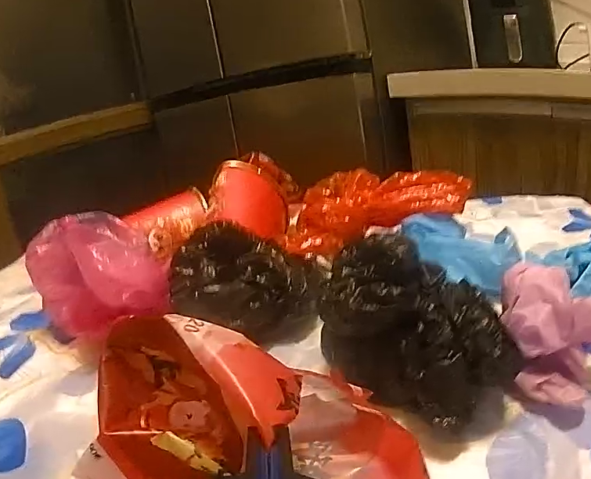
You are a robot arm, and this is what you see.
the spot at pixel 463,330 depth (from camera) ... 177 mm
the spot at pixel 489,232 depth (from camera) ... 434 mm
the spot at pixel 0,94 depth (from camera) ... 1087 mm
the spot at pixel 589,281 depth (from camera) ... 237 mm
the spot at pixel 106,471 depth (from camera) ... 120 mm
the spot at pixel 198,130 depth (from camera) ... 1249 mm
